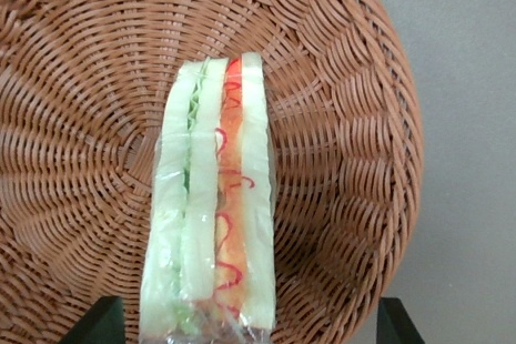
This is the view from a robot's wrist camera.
Distance from the claw tips to the basket at <38, 60> is estimated at 8 in.
Compared with the jaws, the sandwich at <210, 215> is off to the left.
